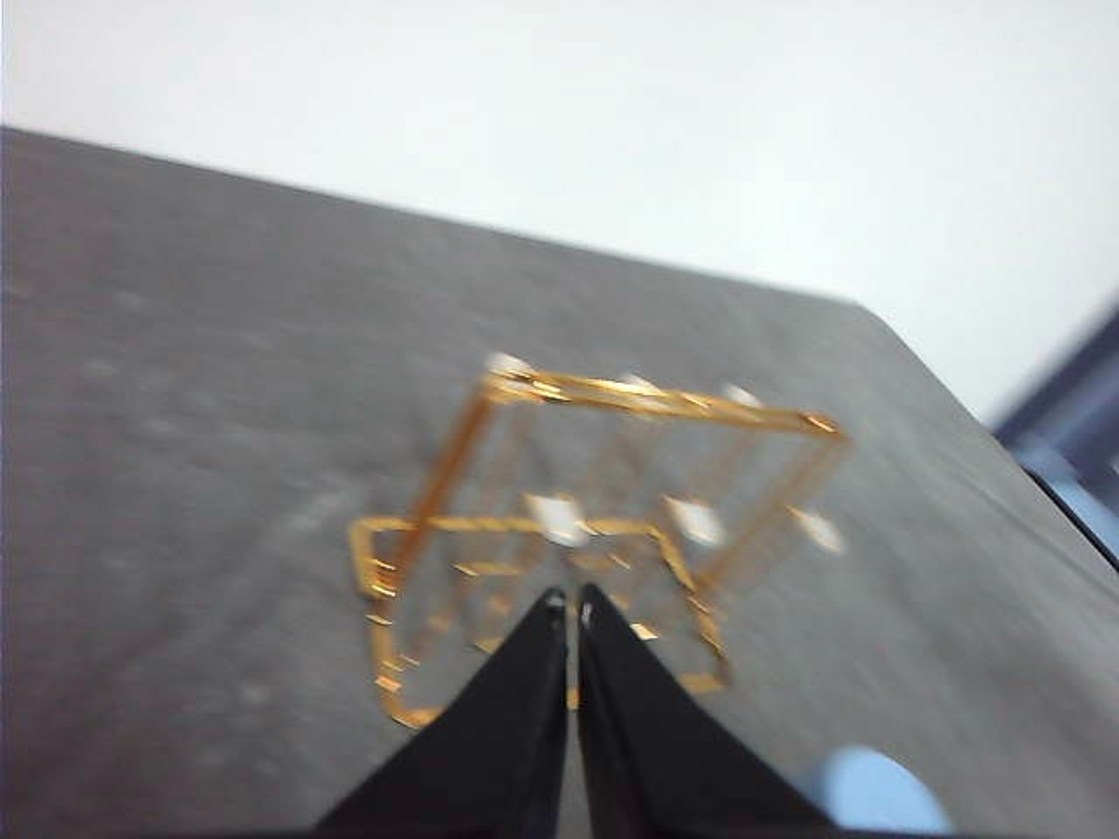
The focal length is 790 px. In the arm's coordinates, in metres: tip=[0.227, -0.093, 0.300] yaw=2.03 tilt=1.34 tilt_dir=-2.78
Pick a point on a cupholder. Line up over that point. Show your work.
Cupholder: at (595, 526)
Spot straight below the gripper: below the image
Error right in the image ~ 0.129 m
Error up in the image ~ 0.338 m
Image right, in the arm's axes = (cos(yaw), sin(yaw)) = (cos(2.03), sin(2.03)) = (-0.443, 0.896)
Image up, in the arm's axes = (-sin(yaw), cos(yaw)) = (-0.896, -0.443)
Move = error right * image right + error up * image up = 0.129 * (-0.443, 0.896) + 0.338 * (-0.896, -0.443) = (-0.360, -0.034) m
New position = tip + move = (0.227, -0.093) + (-0.360, -0.034) = (-0.133, -0.127) m
Distance to move = sqrt((-0.360)**2 + (-0.034)**2) = 0.362 m
Already lined up (within 0.02 m)? 0.362 >= 0.02, so no
